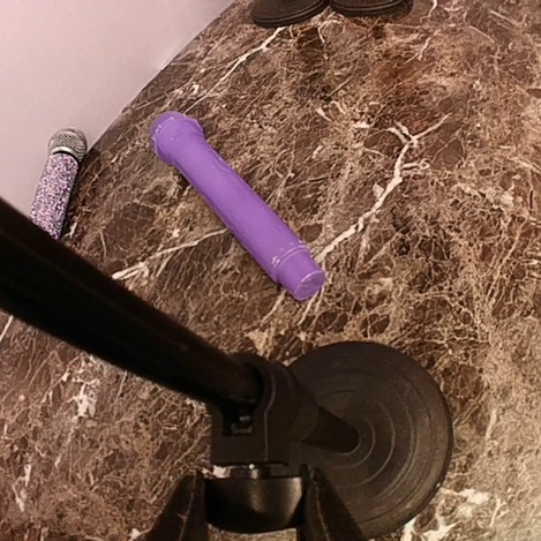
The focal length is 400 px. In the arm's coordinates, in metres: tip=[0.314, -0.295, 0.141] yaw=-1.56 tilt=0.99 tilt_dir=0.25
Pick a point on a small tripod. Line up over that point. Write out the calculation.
Small tripod: pixel (358, 446)
Where the gripper would land: (327, 484)
Gap right in the image ≈ 0.018 m
Gap up in the image ≈ 0.018 m
Image right, in the arm's axes = (cos(yaw), sin(yaw)) = (cos(-1.56), sin(-1.56)) = (0.011, -1.000)
Image up, in the arm's axes = (-sin(yaw), cos(yaw)) = (1.000, 0.011)
Move = gap right × image right + gap up × image up = 0.018 × (0.011, -1.000) + 0.018 × (1.000, 0.011) = (0.018, -0.018) m
Goal = tip + move = (0.314, -0.295) + (0.018, -0.018) = (0.332, -0.313) m
Length of the move = √(0.018² + (-0.018)²) = 0.025 m
Lined up before the move (within 0.02 m)? 0.025 ≥ 0.02, so no
